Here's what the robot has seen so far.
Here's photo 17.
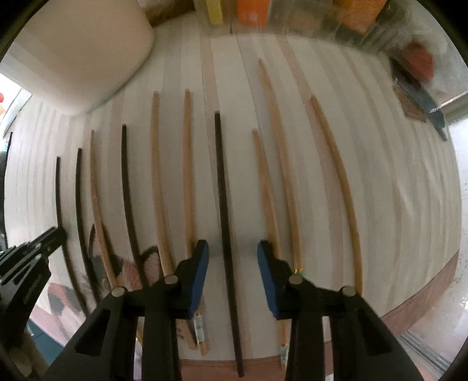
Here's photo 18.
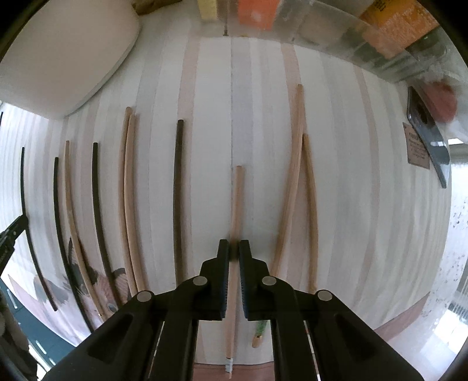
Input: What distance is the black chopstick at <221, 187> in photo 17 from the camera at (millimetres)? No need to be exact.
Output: 129 millimetres.
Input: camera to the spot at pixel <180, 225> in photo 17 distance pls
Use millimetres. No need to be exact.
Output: 126 millimetres.
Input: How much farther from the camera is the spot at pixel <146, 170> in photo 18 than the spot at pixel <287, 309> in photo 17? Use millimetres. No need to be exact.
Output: 73 millimetres.
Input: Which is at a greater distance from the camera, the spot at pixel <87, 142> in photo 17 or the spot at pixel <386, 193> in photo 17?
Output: The spot at pixel <87, 142> in photo 17.
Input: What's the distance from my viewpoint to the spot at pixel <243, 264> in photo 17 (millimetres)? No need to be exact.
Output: 125 millimetres.
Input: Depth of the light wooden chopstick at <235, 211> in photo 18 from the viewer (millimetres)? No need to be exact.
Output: 125 millimetres.
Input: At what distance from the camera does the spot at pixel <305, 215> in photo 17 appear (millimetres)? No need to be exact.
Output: 124 millimetres.
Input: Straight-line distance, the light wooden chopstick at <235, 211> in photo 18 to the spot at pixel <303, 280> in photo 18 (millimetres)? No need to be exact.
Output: 75 millimetres.
